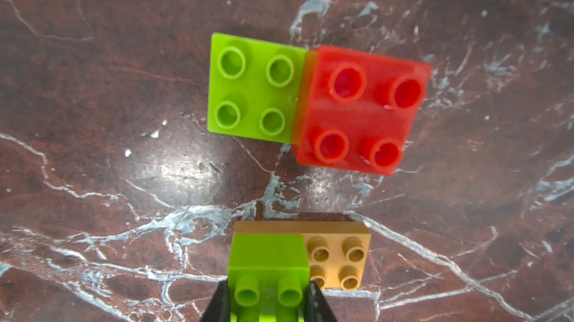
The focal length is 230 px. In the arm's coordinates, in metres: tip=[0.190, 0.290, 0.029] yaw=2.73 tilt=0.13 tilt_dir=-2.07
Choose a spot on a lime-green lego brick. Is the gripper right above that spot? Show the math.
Lime-green lego brick: pixel (268, 254)
Going straight down, the gripper lands at: (267, 292)
Offset right in the image ≈ 0.001 m
Offset up in the image ≈ 0.017 m
Image right, in the arm's axes = (cos(yaw), sin(yaw)) = (cos(2.73), sin(2.73)) = (-0.916, 0.400)
Image up, in the arm's axes = (-sin(yaw), cos(yaw)) = (-0.400, -0.916)
Move = offset right × image right + offset up × image up = 0.001 × (-0.916, 0.400) + 0.017 × (-0.400, -0.916) = (-0.008, -0.015) m
Target = tip + move = (0.190, 0.290) + (-0.008, -0.015) = (0.182, 0.275) m
Length of the move = √((-0.008)² + (-0.015)²) = 0.017 m
Lined up (within 0.02 m)? 0.017 < 0.02, so yes
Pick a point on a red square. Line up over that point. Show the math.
Red square: pixel (364, 106)
Going straight down, the gripper lands at: (267, 292)
Offset right in the image ≈ 0.027 m
Offset up in the image ≈ 0.073 m
Image right, in the arm's axes = (cos(yaw), sin(yaw)) = (cos(2.73), sin(2.73)) = (-0.916, 0.400)
Image up, in the arm's axes = (-sin(yaw), cos(yaw)) = (-0.400, -0.916)
Move = offset right × image right + offset up × image up = 0.027 × (-0.916, 0.400) + 0.073 × (-0.400, -0.916) = (-0.054, -0.056) m
Target = tip + move = (0.190, 0.290) + (-0.054, -0.056) = (0.136, 0.234) m
Length of the move = √((-0.054)² + (-0.056)²) = 0.078 m
Already lined up (within 0.02 m)? 0.078 ≥ 0.02, so no
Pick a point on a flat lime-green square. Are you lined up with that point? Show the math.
Flat lime-green square: pixel (254, 86)
Going straight down, the gripper lands at: (267, 292)
Offset right in the image ≈ -0.005 m
Offset up in the image ≈ 0.077 m
Image right, in the arm's axes = (cos(yaw), sin(yaw)) = (cos(2.73), sin(2.73)) = (-0.916, 0.400)
Image up, in the arm's axes = (-sin(yaw), cos(yaw)) = (-0.400, -0.916)
Move = offset right × image right + offset up × image up = -0.005 × (-0.916, 0.400) + 0.077 × (-0.400, -0.916) = (-0.026, -0.073) m
Target = tip + move = (0.190, 0.290) + (-0.026, -0.073) = (0.164, 0.217) m
Length of the move = √((-0.026)² + (-0.073)²) = 0.077 m
Lined up (within 0.02 m)? 0.077 ≥ 0.02, so no
